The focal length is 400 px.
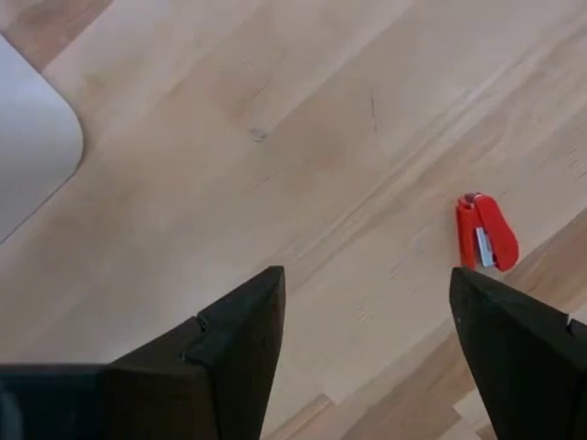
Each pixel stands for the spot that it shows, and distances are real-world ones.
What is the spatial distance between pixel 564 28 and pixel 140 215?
23.0cm

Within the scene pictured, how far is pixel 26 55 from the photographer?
0.649ft

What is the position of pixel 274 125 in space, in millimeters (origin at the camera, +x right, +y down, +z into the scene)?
(-9, -47, 197)

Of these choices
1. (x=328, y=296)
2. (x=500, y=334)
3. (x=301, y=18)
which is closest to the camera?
(x=500, y=334)

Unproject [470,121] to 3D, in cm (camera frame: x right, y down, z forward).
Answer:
(8.9, -4.9, 19.1)

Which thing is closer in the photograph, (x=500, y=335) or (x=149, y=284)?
(x=500, y=335)

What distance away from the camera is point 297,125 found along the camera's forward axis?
7.74 inches

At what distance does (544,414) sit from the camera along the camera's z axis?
0.063 m

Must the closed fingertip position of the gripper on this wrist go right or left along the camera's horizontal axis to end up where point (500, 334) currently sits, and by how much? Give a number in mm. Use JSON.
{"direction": "right", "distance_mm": 21}

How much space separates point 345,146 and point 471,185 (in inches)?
2.70

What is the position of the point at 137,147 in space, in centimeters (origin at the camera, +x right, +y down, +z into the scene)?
(-7.6, -3.6, 20.3)

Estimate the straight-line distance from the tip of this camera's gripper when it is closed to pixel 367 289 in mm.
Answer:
106

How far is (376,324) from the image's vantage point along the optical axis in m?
0.215

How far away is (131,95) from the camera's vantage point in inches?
7.82

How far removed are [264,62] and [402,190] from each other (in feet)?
0.302

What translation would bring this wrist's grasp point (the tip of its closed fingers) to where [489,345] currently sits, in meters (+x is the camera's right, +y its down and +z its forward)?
(0.021, 0.007, -0.027)

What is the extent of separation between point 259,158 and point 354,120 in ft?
0.165

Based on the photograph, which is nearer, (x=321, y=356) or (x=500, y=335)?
(x=500, y=335)

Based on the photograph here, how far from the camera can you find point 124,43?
0.637ft

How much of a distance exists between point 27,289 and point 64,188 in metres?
0.059

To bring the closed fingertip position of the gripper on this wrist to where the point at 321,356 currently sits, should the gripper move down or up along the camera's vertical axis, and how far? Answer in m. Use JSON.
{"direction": "down", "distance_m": 0.056}

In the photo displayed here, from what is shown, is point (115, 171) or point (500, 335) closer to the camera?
point (500, 335)

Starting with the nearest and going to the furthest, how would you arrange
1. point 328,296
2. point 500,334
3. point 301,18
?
point 500,334 → point 301,18 → point 328,296

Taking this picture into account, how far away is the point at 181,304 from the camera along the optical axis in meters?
0.218

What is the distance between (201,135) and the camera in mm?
200

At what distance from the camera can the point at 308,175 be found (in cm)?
20.1

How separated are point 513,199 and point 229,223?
0.487 ft
